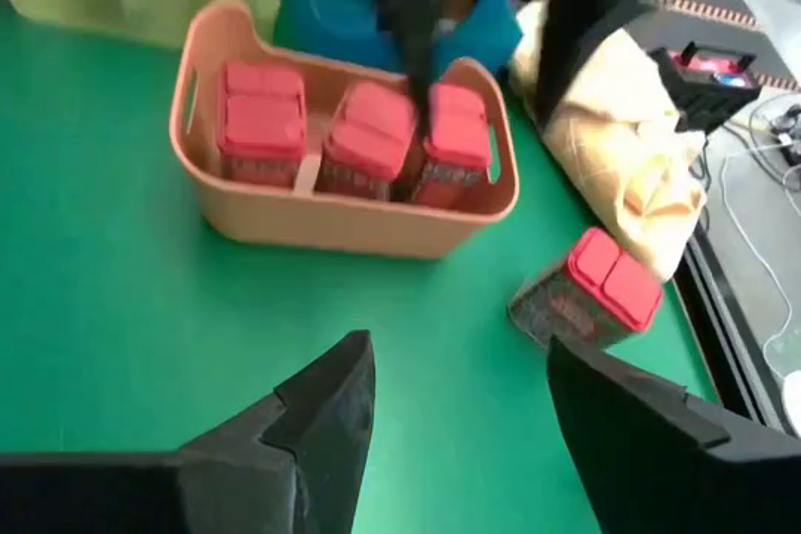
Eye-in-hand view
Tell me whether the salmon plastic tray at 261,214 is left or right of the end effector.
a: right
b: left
b: left
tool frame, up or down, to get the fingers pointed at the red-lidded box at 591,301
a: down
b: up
a: down
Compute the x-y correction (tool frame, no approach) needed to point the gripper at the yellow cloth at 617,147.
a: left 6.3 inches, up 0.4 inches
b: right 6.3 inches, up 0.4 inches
b: right 6.3 inches, up 0.4 inches
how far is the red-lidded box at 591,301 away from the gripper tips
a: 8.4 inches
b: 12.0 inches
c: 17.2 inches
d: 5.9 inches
a: 8.4 inches
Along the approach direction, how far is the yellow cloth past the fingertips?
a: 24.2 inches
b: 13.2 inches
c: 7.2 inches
b: 13.2 inches
